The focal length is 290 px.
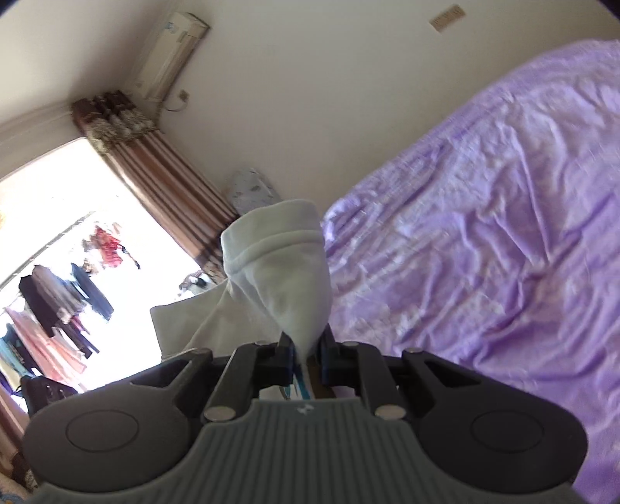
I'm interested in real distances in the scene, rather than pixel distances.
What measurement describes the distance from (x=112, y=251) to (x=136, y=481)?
2.575 m

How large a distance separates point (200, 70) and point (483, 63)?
6.874 feet

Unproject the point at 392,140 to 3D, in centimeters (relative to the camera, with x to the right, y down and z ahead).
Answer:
(58.2, -81.9, 181.1)

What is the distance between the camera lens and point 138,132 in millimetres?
1887

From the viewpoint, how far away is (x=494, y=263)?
39.8 cm

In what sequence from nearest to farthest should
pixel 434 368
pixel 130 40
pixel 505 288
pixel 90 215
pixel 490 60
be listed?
pixel 434 368, pixel 505 288, pixel 490 60, pixel 130 40, pixel 90 215

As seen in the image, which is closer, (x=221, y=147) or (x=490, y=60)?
(x=490, y=60)

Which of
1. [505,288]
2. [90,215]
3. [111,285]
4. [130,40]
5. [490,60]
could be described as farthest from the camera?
[111,285]

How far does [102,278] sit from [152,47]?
2.133 m

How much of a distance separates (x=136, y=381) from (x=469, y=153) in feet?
3.007

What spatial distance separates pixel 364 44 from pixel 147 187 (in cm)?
174.3

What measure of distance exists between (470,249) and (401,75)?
1.634 m

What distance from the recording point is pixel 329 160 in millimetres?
2039

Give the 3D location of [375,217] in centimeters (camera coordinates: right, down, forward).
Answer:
(21.0, -13.1, 86.9)

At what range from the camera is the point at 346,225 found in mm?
978

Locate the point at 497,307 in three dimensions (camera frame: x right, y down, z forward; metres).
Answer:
(0.266, 0.066, 0.338)

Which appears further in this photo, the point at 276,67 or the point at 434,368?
the point at 276,67

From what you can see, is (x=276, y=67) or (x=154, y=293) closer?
(x=276, y=67)

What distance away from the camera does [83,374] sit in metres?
1.627

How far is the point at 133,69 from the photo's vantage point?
180.4cm

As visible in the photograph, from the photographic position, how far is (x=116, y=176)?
1.704 metres

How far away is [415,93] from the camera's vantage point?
1580 mm

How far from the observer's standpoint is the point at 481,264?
421 mm
